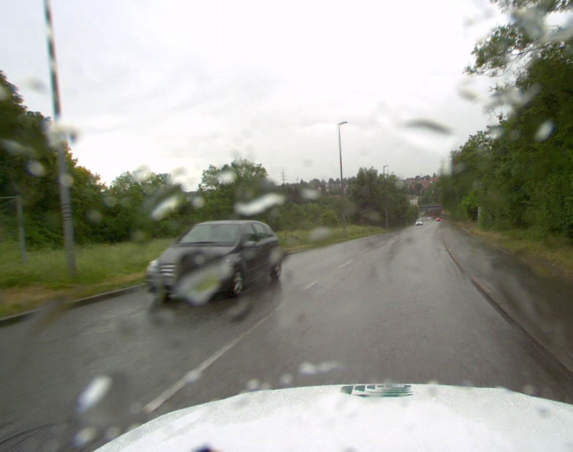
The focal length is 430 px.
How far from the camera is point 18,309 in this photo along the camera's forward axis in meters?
7.89

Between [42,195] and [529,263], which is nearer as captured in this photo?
[529,263]

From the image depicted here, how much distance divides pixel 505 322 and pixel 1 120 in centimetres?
2688

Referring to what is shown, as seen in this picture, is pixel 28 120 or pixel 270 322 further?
pixel 28 120

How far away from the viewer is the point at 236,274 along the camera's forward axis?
9.57 meters

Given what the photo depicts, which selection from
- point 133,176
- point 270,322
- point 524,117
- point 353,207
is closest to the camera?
point 270,322

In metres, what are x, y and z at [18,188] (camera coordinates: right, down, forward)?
(-12.80, -1.88, 24.51)

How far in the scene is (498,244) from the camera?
19543 millimetres

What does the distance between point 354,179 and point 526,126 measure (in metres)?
52.0

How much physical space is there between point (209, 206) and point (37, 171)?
1433 inches

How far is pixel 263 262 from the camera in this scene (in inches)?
427

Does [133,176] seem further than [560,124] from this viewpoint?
Yes

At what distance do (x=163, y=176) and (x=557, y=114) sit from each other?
6424 centimetres

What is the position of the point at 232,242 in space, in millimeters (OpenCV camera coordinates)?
(-1095, 378, 10339)

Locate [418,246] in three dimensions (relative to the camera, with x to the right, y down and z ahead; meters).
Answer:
(7.27, 1.10, 22.69)

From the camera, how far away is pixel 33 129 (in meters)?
26.2

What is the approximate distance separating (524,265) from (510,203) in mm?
11920

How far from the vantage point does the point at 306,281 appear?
36.6 feet

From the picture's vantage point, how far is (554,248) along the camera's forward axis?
11893 mm

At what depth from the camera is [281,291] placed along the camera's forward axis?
386 inches

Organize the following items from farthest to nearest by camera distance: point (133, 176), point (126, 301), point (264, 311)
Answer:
point (133, 176)
point (126, 301)
point (264, 311)

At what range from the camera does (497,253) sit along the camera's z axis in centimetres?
1522

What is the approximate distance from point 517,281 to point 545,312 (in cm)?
315
